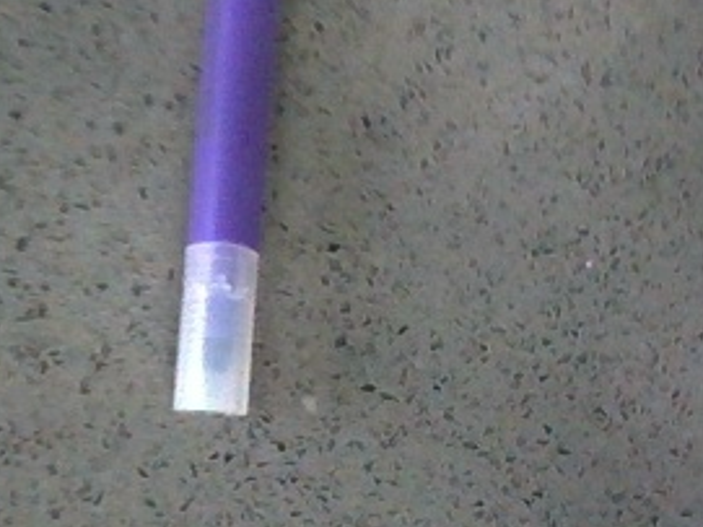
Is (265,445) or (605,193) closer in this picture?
(265,445)

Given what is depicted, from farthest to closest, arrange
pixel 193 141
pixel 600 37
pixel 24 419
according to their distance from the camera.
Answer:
pixel 600 37, pixel 193 141, pixel 24 419

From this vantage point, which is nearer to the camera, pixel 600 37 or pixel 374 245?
pixel 374 245

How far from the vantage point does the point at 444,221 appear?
24.2 centimetres

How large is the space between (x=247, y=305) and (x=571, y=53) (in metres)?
0.103

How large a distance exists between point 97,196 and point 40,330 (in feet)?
0.103

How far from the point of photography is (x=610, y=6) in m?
0.263

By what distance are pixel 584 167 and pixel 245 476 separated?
4.30 inches

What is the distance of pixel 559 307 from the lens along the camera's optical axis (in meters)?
0.242

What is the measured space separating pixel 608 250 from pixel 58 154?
127mm

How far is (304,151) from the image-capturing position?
240mm

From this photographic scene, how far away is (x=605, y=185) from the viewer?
9.91 inches

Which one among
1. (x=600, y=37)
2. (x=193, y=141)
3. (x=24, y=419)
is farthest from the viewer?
(x=600, y=37)

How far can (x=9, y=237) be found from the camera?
223mm

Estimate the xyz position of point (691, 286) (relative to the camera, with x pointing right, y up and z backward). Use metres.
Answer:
(0.083, -0.006, -0.250)

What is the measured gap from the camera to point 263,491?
0.724 feet

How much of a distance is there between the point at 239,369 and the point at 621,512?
0.095m

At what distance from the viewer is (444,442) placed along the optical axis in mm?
230

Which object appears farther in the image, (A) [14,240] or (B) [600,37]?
(B) [600,37]

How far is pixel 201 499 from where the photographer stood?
0.716 feet

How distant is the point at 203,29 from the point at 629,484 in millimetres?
141

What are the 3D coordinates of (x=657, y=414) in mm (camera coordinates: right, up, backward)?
(73, -36, -241)

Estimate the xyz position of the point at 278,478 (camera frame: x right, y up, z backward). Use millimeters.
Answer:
(-16, -47, -222)
